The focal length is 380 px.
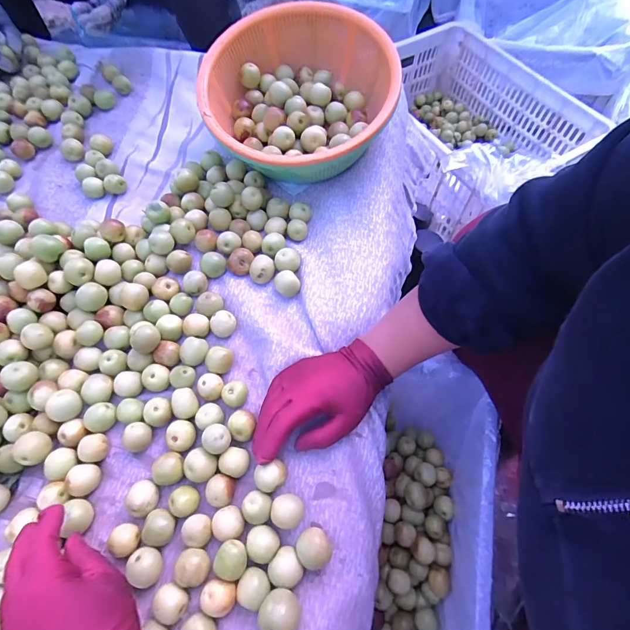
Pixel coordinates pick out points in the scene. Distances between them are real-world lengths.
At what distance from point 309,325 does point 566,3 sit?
1.623 metres

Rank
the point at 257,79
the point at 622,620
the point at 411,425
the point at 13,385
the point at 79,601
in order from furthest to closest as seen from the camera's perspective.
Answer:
the point at 411,425, the point at 257,79, the point at 13,385, the point at 79,601, the point at 622,620

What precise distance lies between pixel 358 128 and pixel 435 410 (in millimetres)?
439

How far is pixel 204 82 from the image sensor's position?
1.649ft

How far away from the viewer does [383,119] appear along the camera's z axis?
0.482 metres

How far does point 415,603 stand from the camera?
525mm

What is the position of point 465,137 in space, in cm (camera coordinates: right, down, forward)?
(39.5, -46.7, 100.4)

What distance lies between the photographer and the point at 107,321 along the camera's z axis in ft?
1.473

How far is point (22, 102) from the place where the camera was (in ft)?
2.054

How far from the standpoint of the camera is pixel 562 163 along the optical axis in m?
0.728

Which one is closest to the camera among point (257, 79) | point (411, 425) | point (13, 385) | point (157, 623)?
point (157, 623)

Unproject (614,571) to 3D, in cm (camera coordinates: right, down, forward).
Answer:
(15.3, 13.1, 19.9)

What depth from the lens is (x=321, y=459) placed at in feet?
1.264

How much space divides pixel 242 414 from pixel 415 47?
40.74 inches

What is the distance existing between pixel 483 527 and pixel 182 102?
30.04 inches

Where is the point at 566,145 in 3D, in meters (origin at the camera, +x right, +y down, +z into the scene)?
(0.583, -0.393, 0.890)

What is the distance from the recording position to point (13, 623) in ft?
0.842

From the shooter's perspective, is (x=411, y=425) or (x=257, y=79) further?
(x=411, y=425)

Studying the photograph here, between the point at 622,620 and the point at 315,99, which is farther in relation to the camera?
the point at 315,99

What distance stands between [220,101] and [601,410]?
1.870 feet

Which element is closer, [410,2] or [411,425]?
[411,425]

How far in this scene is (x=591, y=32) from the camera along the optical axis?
3.802 ft

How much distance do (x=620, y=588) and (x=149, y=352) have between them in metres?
0.416
